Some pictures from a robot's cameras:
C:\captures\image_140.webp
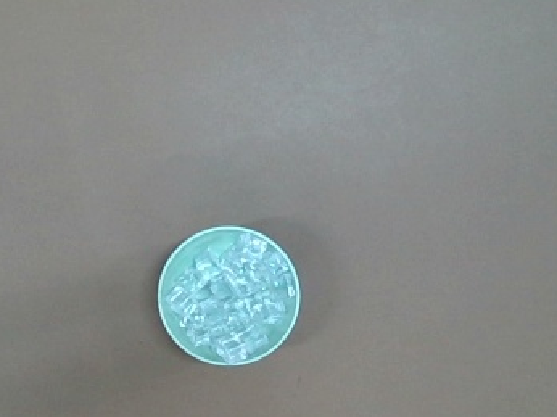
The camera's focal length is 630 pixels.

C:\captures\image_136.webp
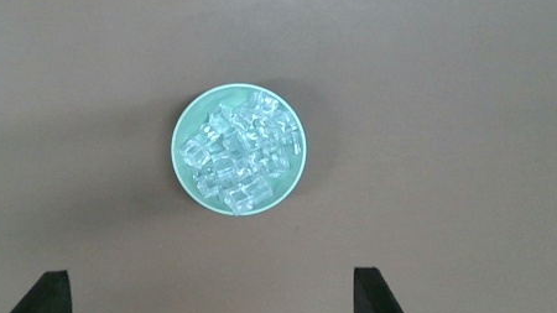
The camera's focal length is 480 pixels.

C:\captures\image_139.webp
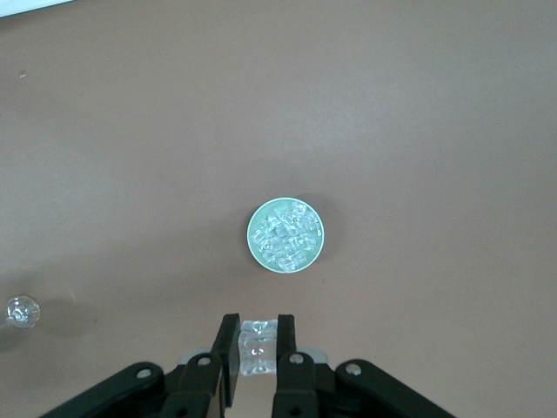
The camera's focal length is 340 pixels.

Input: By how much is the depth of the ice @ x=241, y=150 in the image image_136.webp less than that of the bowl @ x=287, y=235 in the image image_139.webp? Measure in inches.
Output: 4.4
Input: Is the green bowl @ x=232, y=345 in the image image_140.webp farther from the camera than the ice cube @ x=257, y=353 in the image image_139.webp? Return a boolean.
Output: True
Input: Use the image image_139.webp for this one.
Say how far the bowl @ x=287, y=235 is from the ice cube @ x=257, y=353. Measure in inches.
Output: 17.4
